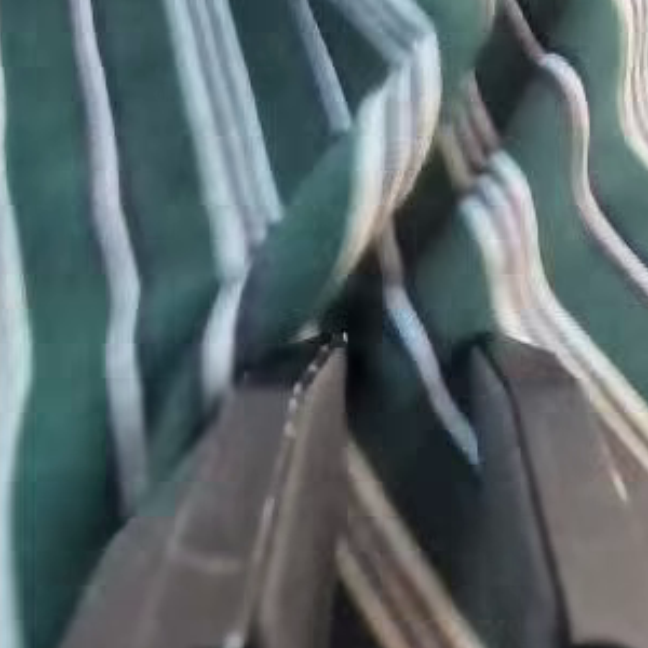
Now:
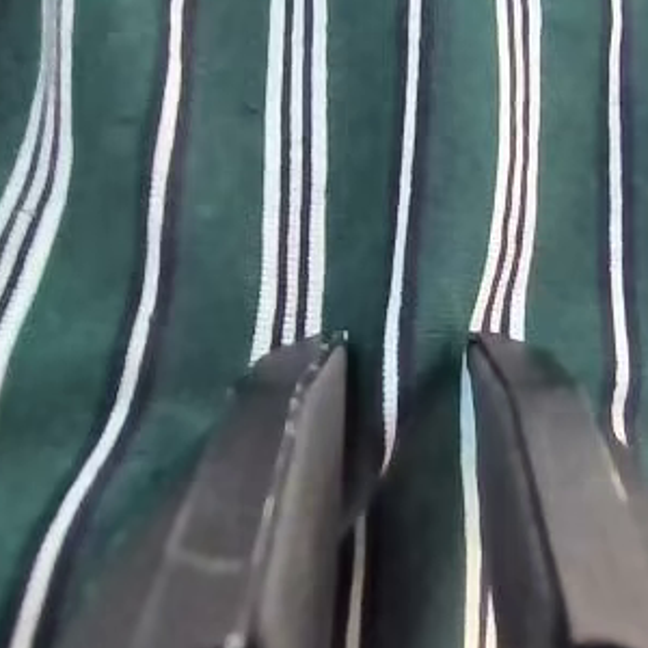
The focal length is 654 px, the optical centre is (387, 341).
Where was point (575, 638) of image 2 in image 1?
on the gripper
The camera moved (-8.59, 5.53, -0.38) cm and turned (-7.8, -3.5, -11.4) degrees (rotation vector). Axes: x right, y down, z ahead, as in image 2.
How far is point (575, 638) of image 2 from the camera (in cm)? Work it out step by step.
Match in image 1: it moves with the camera, so can't triangulate
Depth by eye ≈ 5.3 cm
